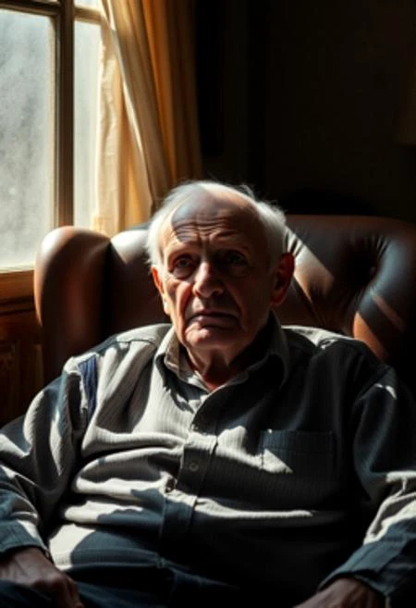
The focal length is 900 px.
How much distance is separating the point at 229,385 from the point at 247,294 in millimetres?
169

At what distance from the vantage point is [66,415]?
1.63 m

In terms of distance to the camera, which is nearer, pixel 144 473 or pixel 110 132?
pixel 144 473

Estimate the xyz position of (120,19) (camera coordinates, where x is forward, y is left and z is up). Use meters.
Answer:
(2.59, 0.25, 0.81)

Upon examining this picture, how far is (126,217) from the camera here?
2.68 m

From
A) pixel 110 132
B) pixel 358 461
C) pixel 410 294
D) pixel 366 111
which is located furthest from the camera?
pixel 366 111

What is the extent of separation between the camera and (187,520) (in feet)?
4.89

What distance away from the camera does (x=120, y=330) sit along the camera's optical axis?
1984 millimetres

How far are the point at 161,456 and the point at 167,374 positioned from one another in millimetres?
170

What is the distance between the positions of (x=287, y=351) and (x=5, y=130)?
1.21m

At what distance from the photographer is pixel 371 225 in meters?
1.92

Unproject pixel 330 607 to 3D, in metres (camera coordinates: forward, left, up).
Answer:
(1.31, -0.18, -0.44)

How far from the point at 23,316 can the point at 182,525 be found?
115 cm

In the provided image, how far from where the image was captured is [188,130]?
2.87m

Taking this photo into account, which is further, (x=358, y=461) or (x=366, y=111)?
(x=366, y=111)

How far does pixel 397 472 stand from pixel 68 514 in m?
0.58

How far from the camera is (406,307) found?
1.79m

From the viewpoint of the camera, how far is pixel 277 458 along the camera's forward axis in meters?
1.52

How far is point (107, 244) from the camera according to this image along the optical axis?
2.06 meters

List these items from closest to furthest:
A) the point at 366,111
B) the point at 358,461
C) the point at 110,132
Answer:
the point at 358,461 < the point at 110,132 < the point at 366,111

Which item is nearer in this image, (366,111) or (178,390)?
(178,390)

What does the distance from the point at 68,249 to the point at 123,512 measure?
2.16 ft

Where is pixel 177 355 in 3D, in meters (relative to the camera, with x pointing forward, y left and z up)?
(1.69, 0.06, -0.10)
